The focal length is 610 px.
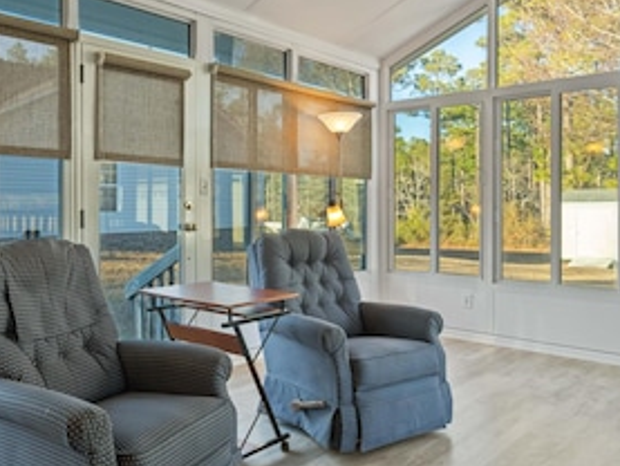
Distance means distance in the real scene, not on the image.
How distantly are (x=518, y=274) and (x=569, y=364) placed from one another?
2.66ft

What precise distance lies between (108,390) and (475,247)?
12.9 ft

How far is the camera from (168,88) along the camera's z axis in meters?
3.81

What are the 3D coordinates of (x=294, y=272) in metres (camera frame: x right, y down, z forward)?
(-0.11, 0.21, 3.40)

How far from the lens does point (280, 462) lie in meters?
2.83

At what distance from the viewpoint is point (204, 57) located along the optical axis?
4.10m

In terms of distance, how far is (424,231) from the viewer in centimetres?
580

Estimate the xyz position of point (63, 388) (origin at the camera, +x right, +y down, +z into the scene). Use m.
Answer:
(-0.89, 0.56, 2.11)

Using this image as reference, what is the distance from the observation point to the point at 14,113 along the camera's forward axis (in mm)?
2898

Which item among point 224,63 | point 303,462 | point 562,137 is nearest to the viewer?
point 303,462

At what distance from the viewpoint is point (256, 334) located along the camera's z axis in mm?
4476

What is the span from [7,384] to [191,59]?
2.74m

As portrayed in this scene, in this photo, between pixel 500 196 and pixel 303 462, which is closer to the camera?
pixel 303 462

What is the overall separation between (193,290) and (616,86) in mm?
3610

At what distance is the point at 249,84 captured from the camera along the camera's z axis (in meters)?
4.42

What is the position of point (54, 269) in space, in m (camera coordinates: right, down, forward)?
(-1.01, 0.14, 2.28)

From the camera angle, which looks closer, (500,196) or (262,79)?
(262,79)

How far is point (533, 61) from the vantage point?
206 inches

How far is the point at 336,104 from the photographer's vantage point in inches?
209

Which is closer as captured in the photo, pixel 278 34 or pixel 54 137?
pixel 54 137

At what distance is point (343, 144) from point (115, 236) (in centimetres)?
249

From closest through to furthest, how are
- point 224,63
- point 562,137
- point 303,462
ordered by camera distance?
point 303,462 < point 224,63 < point 562,137

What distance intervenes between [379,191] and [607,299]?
6.63 feet
